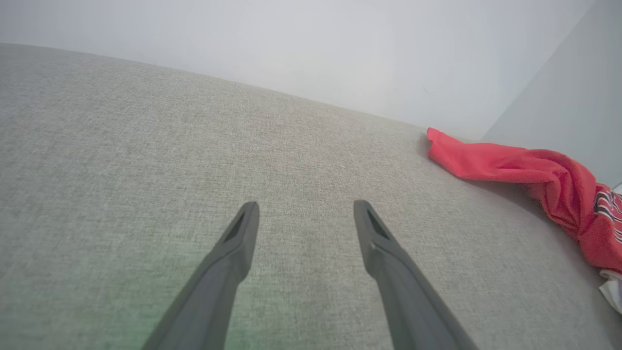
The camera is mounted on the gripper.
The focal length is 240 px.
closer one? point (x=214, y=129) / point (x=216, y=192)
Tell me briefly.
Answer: Point (x=216, y=192) is closest.
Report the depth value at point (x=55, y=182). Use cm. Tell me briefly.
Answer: It's roughly 12.7 centimetres from the lens.
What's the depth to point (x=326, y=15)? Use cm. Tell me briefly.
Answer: Depth: 39.8 centimetres.
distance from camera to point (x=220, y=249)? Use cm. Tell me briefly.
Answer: Maybe 7.6 centimetres.
